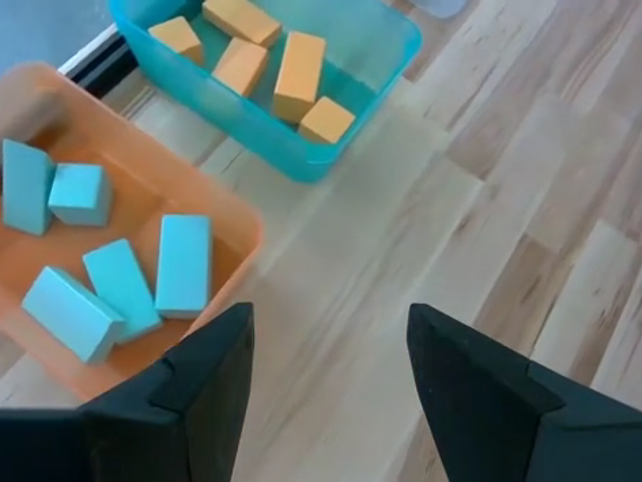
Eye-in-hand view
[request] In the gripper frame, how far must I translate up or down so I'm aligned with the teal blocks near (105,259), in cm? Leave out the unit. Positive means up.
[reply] -4.4
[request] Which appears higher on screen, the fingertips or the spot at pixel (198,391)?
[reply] The fingertips.
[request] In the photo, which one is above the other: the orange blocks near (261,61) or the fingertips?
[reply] The orange blocks near (261,61).
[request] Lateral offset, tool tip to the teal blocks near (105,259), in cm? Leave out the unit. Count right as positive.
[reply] -13.1
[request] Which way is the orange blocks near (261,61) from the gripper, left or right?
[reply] left
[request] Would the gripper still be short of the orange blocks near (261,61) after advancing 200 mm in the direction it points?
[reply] Yes.
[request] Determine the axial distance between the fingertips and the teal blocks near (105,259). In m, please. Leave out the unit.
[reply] 0.159
